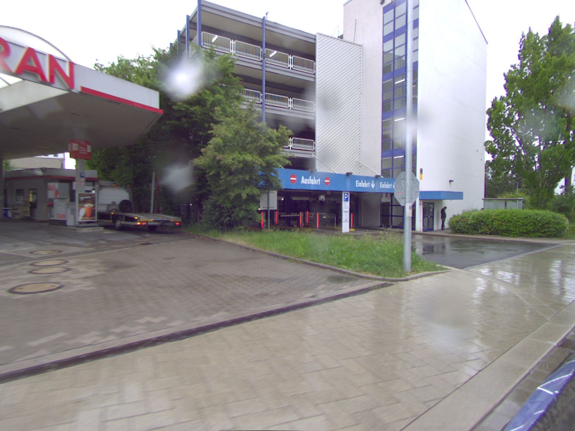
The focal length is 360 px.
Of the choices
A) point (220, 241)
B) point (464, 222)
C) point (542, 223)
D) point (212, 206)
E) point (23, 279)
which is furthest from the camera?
point (464, 222)

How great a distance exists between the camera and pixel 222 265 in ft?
26.9

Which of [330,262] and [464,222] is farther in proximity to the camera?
[464,222]

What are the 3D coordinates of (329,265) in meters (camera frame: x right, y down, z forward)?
(0.97, 1.11, 8.43)

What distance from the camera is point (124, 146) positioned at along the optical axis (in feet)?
77.2

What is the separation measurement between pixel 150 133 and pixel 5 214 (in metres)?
16.8

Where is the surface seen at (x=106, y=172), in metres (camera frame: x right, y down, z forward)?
(-17.13, -3.88, 32.68)

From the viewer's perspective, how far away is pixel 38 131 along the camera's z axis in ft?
54.8

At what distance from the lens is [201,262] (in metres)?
8.52

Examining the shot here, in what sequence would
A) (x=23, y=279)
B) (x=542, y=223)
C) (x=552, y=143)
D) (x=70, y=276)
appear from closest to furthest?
1. (x=23, y=279)
2. (x=70, y=276)
3. (x=542, y=223)
4. (x=552, y=143)

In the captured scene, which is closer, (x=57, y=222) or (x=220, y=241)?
(x=220, y=241)

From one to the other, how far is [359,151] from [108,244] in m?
24.4

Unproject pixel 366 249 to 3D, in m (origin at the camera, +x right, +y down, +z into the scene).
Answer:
(2.03, 0.85, 9.42)

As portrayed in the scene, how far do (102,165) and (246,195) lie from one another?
886 inches

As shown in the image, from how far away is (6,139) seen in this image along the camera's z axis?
1885 centimetres

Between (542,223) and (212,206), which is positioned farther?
(542,223)

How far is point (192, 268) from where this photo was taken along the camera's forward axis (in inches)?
306

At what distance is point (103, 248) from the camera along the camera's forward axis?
10385 millimetres

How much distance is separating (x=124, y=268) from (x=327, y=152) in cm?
2398

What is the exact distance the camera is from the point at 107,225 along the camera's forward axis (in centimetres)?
1919

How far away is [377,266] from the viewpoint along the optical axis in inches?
318

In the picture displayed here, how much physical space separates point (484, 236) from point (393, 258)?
626 inches

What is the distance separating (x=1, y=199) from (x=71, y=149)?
17947mm
